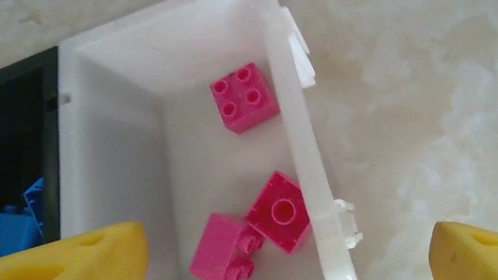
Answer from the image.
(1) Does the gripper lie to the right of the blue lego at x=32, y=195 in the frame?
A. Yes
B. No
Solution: A. Yes
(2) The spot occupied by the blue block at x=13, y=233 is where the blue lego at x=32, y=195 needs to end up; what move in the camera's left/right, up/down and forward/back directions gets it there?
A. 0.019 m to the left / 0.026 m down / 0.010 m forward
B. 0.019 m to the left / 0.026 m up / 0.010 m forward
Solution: A. 0.019 m to the left / 0.026 m down / 0.010 m forward
